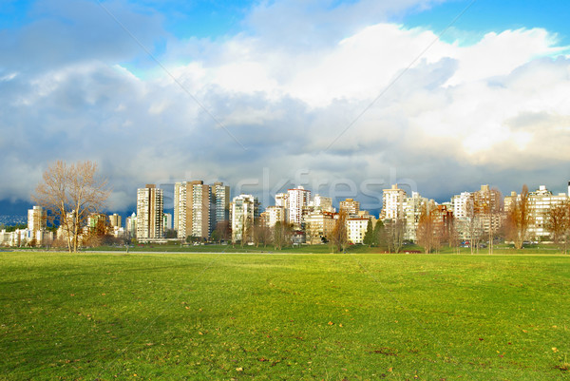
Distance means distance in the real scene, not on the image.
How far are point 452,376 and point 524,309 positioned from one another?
977cm

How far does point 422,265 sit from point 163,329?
23.0 m

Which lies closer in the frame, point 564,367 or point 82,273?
point 564,367

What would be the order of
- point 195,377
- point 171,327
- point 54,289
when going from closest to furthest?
point 195,377, point 171,327, point 54,289

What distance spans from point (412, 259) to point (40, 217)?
35.4 metres

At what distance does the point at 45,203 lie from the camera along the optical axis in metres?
42.4

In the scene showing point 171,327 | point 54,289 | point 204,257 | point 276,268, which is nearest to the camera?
point 171,327

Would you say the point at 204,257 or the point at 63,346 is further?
the point at 204,257

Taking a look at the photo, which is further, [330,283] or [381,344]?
[330,283]

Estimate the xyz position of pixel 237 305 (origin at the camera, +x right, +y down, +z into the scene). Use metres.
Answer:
(-1.80, 4.40, 16.22)

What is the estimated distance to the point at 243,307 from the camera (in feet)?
52.3

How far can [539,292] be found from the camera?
21.1 meters

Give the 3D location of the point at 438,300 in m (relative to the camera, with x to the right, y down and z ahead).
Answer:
(6.77, 4.86, 18.67)

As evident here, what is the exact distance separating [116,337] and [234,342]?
3193mm

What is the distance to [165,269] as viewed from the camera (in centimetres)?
2511

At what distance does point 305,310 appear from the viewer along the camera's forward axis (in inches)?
627

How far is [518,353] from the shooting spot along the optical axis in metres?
11.7

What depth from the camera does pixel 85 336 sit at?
1142cm

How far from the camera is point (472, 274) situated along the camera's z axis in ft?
86.0

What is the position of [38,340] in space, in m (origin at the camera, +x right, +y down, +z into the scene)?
(-6.32, 3.85, 10.86)

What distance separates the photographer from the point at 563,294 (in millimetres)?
20766

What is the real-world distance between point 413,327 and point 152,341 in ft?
27.3

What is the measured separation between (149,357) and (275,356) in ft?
9.98
